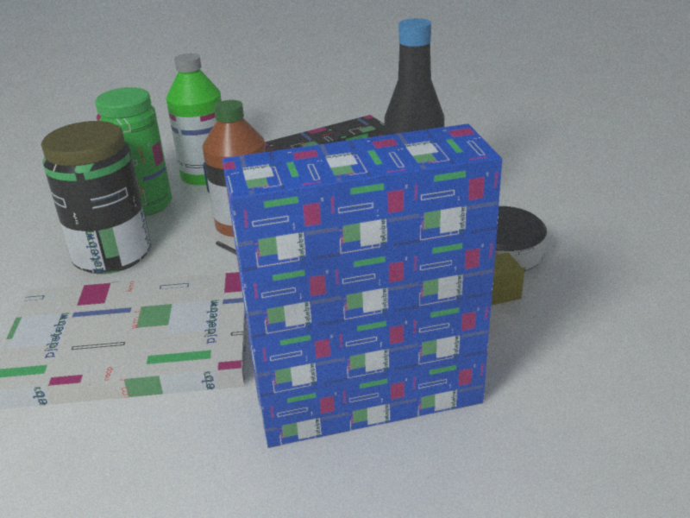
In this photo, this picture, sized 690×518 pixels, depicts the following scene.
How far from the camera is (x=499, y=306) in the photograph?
0.706 m

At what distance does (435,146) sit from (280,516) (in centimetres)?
27.5

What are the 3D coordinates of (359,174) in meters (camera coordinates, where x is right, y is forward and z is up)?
(0.009, 0.469, 0.053)

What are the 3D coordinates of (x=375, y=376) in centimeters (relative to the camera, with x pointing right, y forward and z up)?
(2.3, 55.7, -8.8)

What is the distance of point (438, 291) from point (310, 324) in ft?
0.305

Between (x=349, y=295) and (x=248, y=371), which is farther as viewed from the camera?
(x=248, y=371)

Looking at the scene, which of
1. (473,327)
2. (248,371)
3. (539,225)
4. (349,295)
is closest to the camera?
(349,295)

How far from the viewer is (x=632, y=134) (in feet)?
3.311

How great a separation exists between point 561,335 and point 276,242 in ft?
1.031

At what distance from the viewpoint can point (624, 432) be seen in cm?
56.8

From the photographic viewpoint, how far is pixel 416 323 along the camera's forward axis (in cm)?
53.8

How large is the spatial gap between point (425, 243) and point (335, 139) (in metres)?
0.480

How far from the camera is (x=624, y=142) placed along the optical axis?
3.242 feet

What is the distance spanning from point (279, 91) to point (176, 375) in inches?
27.30

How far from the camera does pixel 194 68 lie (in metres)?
0.880

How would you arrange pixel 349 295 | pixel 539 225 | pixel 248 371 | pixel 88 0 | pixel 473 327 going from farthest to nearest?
pixel 88 0, pixel 539 225, pixel 248 371, pixel 473 327, pixel 349 295

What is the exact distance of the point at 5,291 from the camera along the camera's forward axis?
30.06 inches

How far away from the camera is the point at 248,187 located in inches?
18.16

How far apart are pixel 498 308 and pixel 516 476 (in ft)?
0.652

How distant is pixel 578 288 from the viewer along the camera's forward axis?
723mm

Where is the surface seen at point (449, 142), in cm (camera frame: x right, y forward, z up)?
(7.0, 50.2, 7.8)

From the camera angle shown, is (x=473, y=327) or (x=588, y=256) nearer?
(x=473, y=327)

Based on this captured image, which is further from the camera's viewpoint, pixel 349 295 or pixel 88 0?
pixel 88 0
